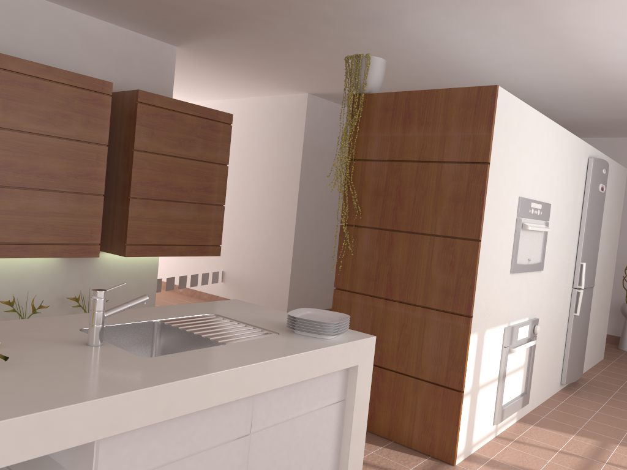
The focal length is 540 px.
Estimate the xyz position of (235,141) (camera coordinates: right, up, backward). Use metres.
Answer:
(-0.94, 1.13, -6.51)

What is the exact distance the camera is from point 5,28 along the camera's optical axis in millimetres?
3483

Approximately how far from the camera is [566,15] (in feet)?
10.0

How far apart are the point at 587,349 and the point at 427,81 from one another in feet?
9.50

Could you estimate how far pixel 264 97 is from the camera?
622cm

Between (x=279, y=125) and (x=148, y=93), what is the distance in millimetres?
2302

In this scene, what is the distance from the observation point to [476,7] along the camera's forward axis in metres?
3.05

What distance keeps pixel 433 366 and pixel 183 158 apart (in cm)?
248

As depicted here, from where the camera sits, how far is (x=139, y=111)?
387 cm

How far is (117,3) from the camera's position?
11.8ft

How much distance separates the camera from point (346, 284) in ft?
10.9

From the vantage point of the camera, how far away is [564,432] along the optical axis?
11.5ft

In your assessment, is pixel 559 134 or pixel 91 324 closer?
pixel 91 324

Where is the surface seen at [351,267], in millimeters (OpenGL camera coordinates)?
(233, -196, -3306)

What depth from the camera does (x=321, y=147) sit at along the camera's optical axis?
239 inches

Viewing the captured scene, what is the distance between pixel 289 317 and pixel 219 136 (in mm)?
2689

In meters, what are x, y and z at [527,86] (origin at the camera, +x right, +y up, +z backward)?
(1.83, 1.27, -4.66)

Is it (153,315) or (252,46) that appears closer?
(153,315)

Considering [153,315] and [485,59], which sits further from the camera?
[485,59]

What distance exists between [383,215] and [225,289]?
378 centimetres

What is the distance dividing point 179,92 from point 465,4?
166 inches

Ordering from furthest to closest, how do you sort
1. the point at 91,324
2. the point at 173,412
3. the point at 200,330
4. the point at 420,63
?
the point at 420,63
the point at 200,330
the point at 91,324
the point at 173,412

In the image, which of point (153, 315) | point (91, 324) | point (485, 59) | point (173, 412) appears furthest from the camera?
point (485, 59)
